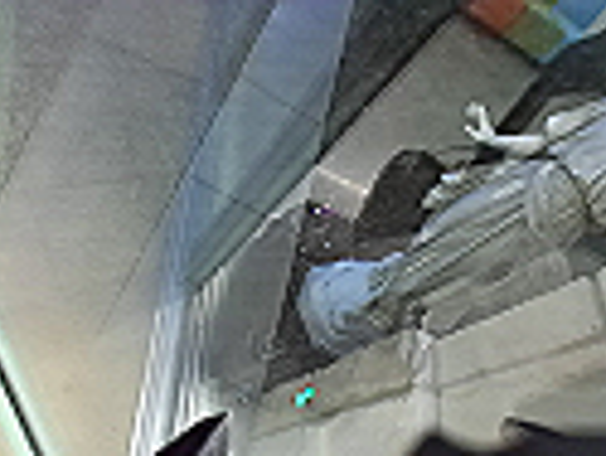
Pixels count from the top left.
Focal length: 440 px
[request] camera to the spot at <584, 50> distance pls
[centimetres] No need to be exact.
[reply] 14 centimetres
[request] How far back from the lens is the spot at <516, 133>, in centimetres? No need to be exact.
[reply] 17 centimetres
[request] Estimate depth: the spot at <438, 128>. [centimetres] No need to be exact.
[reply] 19 centimetres
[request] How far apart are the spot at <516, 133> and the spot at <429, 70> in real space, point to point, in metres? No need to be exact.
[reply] 0.04 metres
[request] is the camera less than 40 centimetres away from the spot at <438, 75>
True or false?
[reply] True
